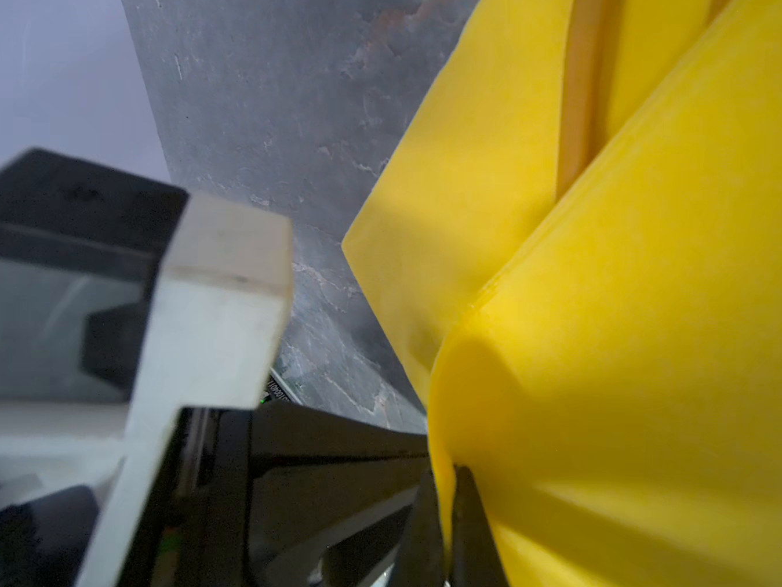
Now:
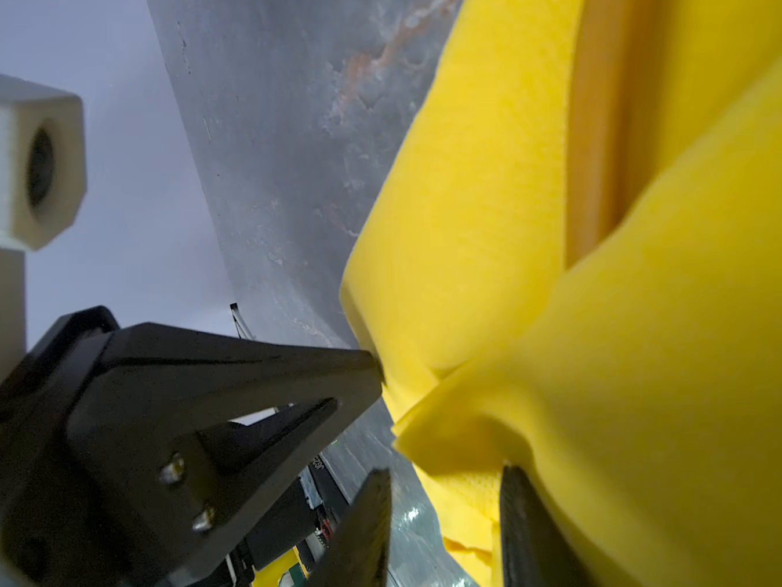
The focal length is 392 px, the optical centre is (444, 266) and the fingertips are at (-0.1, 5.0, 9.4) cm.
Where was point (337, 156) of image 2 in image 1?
[355, 97]
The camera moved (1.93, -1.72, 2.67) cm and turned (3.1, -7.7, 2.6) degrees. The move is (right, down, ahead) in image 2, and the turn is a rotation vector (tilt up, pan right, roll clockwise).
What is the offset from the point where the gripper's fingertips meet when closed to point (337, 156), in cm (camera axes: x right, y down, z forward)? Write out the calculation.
In image 1: (355, 97)
Lens distortion: small
Corrected for the turn = (355, 97) rotated by (-3.1, 7.7, -2.6) degrees = (404, 128)
Disparity in x = 404 - 337 = 67 px
Pixels from centre = 404 - 444 = -40 px
Depth = (focal length * move right - pixels from centre * move ahead) / disparity = (392 * 1.93 - (-40) * 2.67) / 67 = (756.56 - (-106.8)) / 67 = 863.36 / 67 = 12.9 cm
Right of the camera ~ -3.6 cm
Down from the camera ~ -3.4 cm
Offset = (right, down, depth) - fingertips = (-3.6, -3.4, 12.9) - (-0.1, 5.0, 9.4) = (-3.5, -8.4, 3.5) cm
Between the fingers? no
